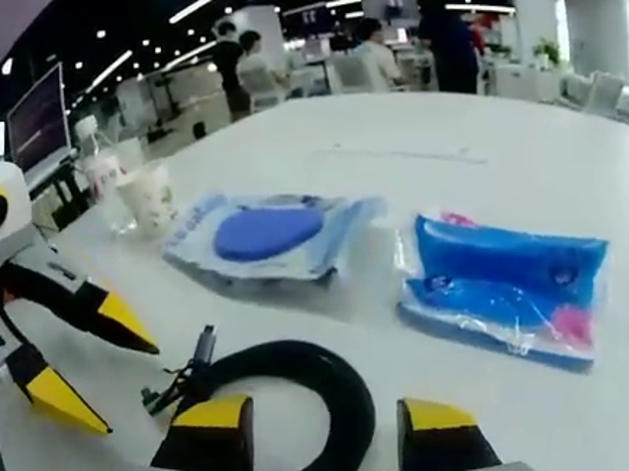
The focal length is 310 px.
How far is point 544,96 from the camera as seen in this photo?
6.783 ft

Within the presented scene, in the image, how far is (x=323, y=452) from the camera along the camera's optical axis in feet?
0.371

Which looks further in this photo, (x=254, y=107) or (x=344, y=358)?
(x=254, y=107)

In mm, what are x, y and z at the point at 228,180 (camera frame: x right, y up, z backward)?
(-131, 85, -451)

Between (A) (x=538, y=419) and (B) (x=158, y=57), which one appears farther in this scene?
(B) (x=158, y=57)

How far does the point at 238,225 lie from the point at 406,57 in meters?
3.339

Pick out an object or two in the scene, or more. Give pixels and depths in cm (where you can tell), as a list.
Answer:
- black cable coil [286, 410]
- bright blue pack [505, 284]: 16.0 cm
- paper cup [151, 196]: 31.2 cm

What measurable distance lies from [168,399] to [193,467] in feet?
0.330

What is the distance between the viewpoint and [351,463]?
10.3 centimetres

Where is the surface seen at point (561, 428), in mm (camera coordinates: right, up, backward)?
(120, -89, -89)

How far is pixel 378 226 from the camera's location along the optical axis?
26.3 cm

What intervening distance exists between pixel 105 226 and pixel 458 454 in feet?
1.816

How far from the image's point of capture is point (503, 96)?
2249 millimetres

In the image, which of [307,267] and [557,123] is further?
[557,123]

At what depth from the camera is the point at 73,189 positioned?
2.357 feet

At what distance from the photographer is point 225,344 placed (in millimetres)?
185

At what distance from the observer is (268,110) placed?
1006 mm

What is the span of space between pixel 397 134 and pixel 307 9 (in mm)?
3339
